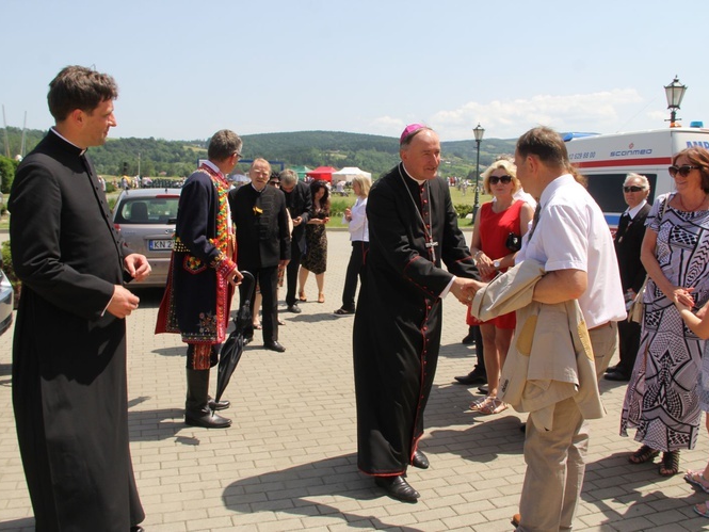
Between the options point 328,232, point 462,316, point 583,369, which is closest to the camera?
point 583,369

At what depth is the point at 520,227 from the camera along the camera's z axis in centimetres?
553

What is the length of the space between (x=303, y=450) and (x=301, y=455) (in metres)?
0.10

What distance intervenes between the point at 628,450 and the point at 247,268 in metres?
4.32

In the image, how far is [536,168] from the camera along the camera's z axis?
3230 mm

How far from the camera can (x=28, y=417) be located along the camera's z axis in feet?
9.38

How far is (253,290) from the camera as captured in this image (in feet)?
20.1

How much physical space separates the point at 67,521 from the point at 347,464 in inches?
81.8

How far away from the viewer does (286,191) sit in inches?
409

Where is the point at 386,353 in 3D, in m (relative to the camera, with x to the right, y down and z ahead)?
(0.20, 0.54, 3.99)

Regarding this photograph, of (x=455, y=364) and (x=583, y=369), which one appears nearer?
(x=583, y=369)

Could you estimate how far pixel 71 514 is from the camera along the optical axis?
286 cm

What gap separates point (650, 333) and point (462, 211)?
3018cm

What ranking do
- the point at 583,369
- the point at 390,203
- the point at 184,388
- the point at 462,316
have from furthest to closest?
the point at 462,316 > the point at 184,388 > the point at 390,203 > the point at 583,369

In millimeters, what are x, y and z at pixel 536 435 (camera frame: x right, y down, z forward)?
(911, 847, 3215)

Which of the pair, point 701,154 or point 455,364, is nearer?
point 701,154

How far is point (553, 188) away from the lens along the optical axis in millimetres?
3133

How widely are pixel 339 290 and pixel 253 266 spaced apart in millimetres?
5158

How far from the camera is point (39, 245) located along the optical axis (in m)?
2.73

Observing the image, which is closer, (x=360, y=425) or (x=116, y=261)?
(x=116, y=261)

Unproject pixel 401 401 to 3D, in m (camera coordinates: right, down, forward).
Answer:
(0.29, 0.84, 4.01)

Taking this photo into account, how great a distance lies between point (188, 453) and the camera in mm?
4672

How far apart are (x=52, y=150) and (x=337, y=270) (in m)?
12.5
